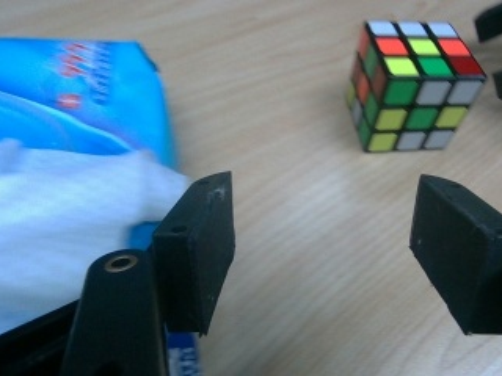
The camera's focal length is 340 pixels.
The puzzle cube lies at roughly 7 in from the camera.
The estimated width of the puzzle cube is 3 in.
